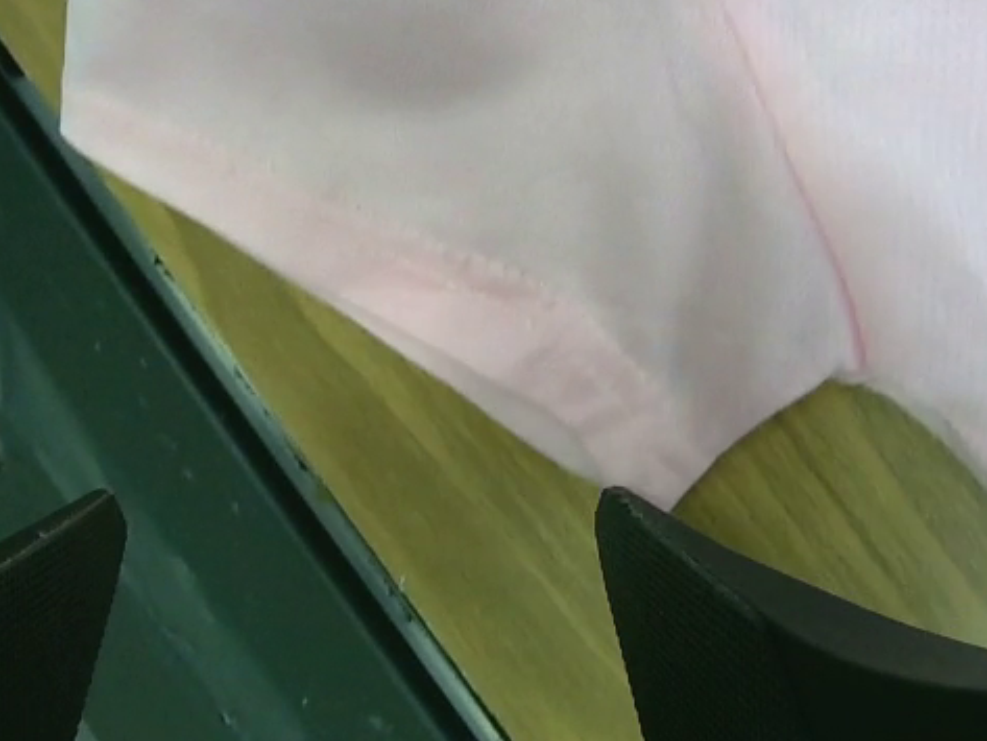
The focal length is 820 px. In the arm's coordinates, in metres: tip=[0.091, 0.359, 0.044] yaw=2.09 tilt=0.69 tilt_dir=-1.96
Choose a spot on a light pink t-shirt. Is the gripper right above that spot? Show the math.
Light pink t-shirt: pixel (654, 163)
Spot straight below the gripper: (423, 447)
Gap right in the image ≈ 0.043 m
Gap up in the image ≈ 0.059 m
Image right, in the arm's axes = (cos(yaw), sin(yaw)) = (cos(2.09), sin(2.09)) = (-0.496, 0.868)
Image up, in the arm's axes = (-sin(yaw), cos(yaw)) = (-0.868, -0.496)
Move = gap right * image right + gap up * image up = 0.043 * (-0.496, 0.868) + 0.059 * (-0.868, -0.496) = (-0.073, 0.008) m
Target = tip + move = (0.091, 0.359) + (-0.073, 0.008) = (0.018, 0.367) m
Length of the move = sqrt((-0.073)^2 + 0.008^2) = 0.073 m
Lined up (within 0.02 m)? 0.073 >= 0.02, so no
